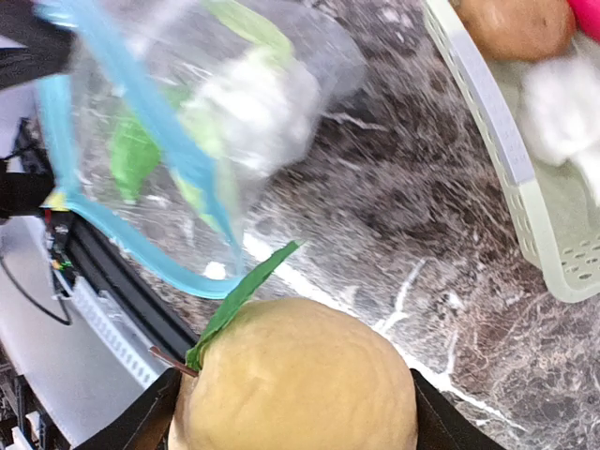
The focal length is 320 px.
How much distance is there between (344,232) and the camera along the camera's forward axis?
0.235 metres

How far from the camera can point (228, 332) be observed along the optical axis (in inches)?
3.10

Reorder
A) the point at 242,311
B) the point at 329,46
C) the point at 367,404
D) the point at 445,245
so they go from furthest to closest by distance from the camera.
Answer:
the point at 329,46
the point at 445,245
the point at 242,311
the point at 367,404

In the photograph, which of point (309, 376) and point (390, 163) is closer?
point (309, 376)

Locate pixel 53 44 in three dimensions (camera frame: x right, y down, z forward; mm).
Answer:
(-83, -63, 79)

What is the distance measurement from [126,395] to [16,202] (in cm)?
29.6

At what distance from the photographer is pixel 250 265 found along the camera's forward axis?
264 mm

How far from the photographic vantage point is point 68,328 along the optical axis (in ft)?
1.246

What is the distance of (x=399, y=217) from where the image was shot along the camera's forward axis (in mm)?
220

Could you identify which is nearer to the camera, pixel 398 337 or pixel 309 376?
pixel 309 376

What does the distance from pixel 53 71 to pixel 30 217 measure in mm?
477

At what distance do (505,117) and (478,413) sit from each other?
0.733 feet

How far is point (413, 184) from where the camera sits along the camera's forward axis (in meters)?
0.215

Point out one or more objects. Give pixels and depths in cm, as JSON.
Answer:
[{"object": "toy orange", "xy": [300, 384], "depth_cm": 6.3}]

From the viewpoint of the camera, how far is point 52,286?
383 millimetres

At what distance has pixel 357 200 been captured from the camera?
230 mm

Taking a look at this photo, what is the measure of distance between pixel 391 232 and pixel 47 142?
1.648ft

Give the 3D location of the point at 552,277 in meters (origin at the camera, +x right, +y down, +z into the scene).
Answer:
(0.122, 0.024, 0.115)
